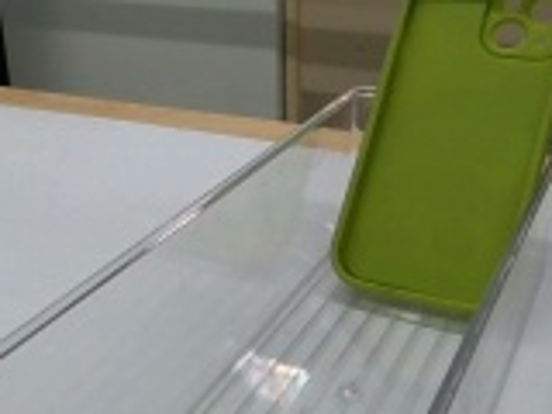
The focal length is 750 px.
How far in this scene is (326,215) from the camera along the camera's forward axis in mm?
342

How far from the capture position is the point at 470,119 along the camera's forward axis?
327mm

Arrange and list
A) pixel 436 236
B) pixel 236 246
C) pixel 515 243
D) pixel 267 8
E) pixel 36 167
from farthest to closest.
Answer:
pixel 267 8
pixel 36 167
pixel 436 236
pixel 236 246
pixel 515 243

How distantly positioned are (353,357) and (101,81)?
1636mm

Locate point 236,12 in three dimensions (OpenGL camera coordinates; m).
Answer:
(-0.085, 0.409, -1.602)

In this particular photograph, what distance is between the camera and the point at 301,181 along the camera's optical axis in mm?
310

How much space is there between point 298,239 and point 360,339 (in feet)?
0.17

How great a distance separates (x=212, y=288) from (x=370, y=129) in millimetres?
117

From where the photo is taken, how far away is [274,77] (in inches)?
64.24

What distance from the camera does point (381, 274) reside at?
12.57 inches

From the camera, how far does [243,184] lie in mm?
263

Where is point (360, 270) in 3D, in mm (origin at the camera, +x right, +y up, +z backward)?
(36, -28, -323)

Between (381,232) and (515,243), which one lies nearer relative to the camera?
(515,243)

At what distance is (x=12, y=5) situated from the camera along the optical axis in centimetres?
183.3

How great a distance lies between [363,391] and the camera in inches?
10.49

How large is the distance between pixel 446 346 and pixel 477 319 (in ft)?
0.38

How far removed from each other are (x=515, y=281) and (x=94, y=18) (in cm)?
167.1

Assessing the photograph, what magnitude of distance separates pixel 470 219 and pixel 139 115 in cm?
37.2

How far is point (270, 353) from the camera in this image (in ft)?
0.94

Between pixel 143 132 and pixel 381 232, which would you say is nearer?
pixel 381 232

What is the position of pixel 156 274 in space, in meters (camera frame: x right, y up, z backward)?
(-0.036, -0.021, -0.224)

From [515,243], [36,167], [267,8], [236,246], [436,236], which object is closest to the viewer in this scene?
[515,243]

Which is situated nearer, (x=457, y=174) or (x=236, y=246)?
(x=236, y=246)
